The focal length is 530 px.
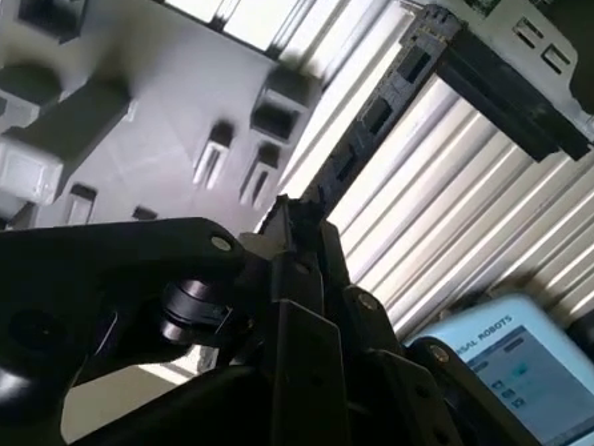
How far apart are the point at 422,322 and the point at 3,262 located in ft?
1.387

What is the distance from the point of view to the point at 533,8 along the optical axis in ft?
0.611

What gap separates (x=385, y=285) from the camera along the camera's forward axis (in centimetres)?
44.2

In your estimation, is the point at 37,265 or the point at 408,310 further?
the point at 408,310

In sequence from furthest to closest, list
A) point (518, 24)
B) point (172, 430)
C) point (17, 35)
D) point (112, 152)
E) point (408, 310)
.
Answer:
point (408, 310) > point (112, 152) > point (17, 35) > point (518, 24) > point (172, 430)

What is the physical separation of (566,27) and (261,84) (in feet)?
0.603

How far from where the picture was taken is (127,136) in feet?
1.216

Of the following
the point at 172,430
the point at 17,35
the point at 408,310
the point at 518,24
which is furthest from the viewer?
the point at 408,310

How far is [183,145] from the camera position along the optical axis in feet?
1.232

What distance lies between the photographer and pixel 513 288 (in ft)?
1.468

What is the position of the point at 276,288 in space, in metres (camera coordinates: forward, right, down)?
(0.108, -0.004, 0.013)

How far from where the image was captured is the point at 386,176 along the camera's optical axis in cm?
39.6

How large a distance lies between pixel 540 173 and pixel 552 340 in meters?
0.143

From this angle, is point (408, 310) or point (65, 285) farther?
point (408, 310)

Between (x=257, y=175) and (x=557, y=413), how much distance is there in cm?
35.9

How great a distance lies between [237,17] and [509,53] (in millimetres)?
203

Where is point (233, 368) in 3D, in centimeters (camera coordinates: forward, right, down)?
(8.6, -1.1, 2.4)

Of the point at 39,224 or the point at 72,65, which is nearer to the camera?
the point at 72,65

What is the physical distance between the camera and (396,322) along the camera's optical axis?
46.0 cm

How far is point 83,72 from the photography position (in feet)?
1.152

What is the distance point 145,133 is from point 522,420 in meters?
0.418

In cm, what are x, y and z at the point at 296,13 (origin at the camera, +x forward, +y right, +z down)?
(34.5, -0.1, -13.3)

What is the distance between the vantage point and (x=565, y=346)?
0.440 metres
